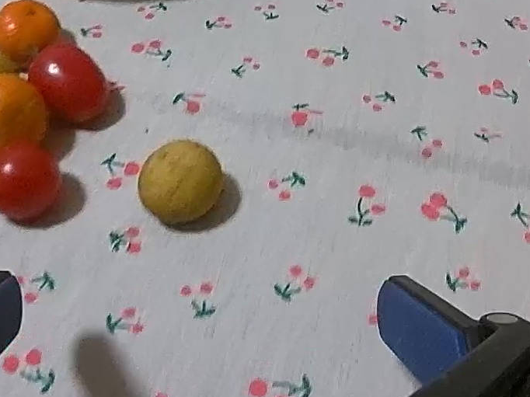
Would moving the gripper rightward in the image take it from the tomato at (x=21, y=182) toward the yellow fruit at (x=181, y=175)?
Answer: yes
Swiping on a touchscreen showing this image from the tomato at (x=21, y=182) straight over to the yellow fruit at (x=181, y=175), would the swipe go left or right?
Answer: right
